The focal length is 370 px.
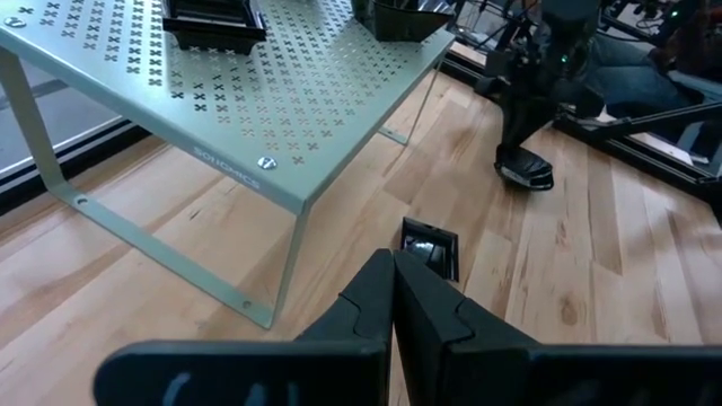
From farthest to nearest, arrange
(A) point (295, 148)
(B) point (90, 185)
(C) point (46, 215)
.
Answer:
1. (B) point (90, 185)
2. (C) point (46, 215)
3. (A) point (295, 148)

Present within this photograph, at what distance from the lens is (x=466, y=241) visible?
402 millimetres

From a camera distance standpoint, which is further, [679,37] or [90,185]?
[679,37]

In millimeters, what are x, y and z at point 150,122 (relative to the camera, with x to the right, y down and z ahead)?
(-110, -44, 188)

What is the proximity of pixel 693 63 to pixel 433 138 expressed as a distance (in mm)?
1441

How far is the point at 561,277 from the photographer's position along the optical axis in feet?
1.328

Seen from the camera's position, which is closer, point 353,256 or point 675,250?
point 353,256

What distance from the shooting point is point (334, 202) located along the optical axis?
1.270 ft

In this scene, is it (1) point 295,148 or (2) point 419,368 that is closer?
(2) point 419,368

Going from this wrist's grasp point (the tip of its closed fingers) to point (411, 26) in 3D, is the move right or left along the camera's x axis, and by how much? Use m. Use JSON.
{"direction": "right", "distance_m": 0.032}

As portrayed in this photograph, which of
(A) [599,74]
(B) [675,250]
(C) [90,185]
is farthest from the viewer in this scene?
(A) [599,74]

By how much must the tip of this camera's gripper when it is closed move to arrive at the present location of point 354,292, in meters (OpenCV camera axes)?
(-0.012, -0.001, -0.034)

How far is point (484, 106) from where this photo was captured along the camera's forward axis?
633mm

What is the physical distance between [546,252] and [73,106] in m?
1.650

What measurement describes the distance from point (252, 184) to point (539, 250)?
1.183ft

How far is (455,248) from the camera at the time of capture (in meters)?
0.372

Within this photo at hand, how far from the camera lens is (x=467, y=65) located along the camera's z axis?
680 mm

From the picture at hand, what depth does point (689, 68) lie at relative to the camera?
1349 mm

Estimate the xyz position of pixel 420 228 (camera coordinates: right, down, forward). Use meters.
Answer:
(0.058, 0.023, 0.380)

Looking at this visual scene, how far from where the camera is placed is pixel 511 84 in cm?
47.5

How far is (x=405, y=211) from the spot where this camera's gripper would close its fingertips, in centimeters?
30.0

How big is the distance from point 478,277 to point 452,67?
0.441 meters

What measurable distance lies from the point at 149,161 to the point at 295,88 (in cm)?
20.4

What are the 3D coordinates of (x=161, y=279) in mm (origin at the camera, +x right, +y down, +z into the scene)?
(-157, 56, 282)

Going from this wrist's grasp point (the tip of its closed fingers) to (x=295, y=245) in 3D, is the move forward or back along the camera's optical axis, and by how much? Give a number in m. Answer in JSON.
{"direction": "forward", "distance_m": 0.098}

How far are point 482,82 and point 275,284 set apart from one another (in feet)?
1.423

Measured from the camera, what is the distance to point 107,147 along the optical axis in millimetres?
342
